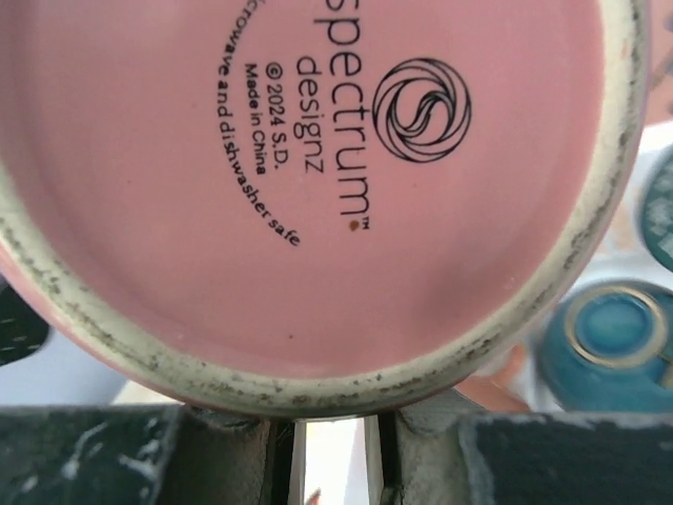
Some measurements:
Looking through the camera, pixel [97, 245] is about 3 inches away.
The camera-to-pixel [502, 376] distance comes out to 13 inches.
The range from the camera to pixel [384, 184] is 3 inches.
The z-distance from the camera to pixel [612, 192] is 3 inches.
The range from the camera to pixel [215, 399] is 3 inches.
